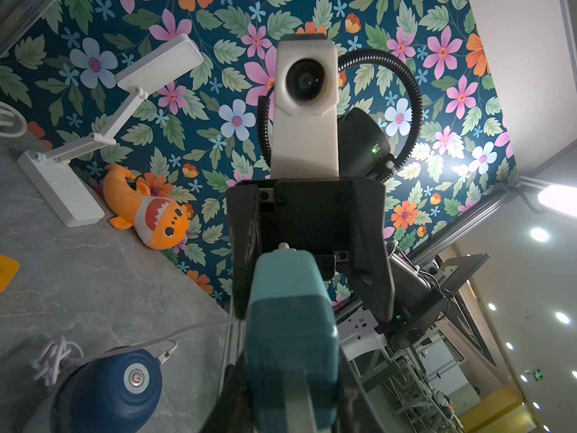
**Question:** Along the viewing direction, how far away is the navy grinder @ (105, 390)? No need to be exact.
**Answer:** about 10 inches

**Question:** Along the viewing direction, how far away is the orange toy @ (150, 217)? No need to be exact.
**Answer:** about 22 inches

**Question:** Along the viewing direction, how far away is the desk lamp @ (59, 184)? No need to be exact.
**Answer:** about 18 inches

**Question:** Along the viewing direction, how far away is the spot at (383, 72)? No need to be exact.
**Answer:** about 24 inches

**Question:** Along the viewing direction, how far away is the spot at (59, 361)? No need to be exact.
**Answer:** about 12 inches

**Question:** Along the viewing direction, how far away is the spot at (193, 201)? No need to be exact.
**Answer:** about 26 inches

**Question:** The spot at (259, 45) — depth? No need to be exact.
**Answer:** about 22 inches

**Question:** What depth does the camera see the spot at (138, 178) at? No need to be exact.
**Answer:** about 24 inches

